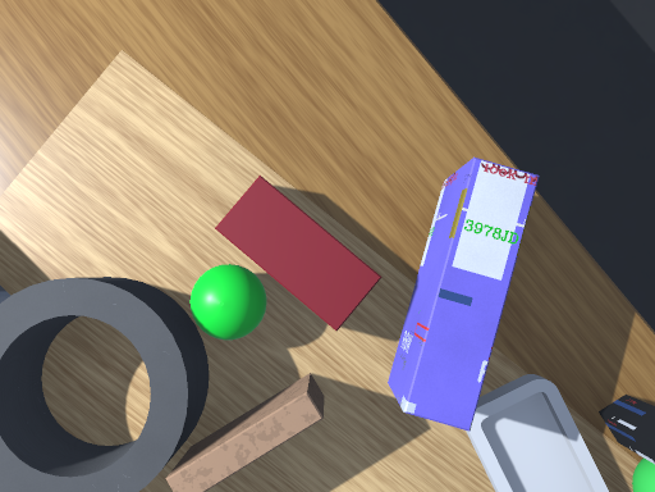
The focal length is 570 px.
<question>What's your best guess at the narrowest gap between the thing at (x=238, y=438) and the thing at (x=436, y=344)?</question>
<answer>About 36 mm</answer>
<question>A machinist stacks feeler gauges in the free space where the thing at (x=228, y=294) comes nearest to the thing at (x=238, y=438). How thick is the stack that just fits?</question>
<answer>About 37 mm</answer>
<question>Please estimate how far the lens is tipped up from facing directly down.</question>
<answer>About 3 degrees</answer>
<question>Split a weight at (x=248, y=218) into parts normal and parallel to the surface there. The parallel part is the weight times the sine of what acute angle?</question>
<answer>About 0 degrees</answer>
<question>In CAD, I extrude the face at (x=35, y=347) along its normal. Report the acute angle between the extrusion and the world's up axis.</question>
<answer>About 90 degrees</answer>
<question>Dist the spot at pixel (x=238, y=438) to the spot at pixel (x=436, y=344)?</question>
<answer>About 103 mm</answer>
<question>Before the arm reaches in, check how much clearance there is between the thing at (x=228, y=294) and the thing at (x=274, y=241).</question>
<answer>About 5 mm</answer>
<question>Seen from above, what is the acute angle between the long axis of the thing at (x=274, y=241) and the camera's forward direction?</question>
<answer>About 50 degrees</answer>
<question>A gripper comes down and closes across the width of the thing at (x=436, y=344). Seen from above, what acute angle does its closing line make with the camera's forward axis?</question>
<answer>About 74 degrees</answer>
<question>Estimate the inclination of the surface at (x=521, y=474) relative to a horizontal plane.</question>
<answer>About 0 degrees</answer>
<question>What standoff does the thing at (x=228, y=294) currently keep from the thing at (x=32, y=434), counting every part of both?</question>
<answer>About 6 mm</answer>
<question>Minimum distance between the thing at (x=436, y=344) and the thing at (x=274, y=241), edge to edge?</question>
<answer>About 22 mm</answer>
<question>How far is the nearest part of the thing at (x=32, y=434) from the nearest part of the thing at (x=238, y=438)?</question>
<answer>About 4 mm</answer>
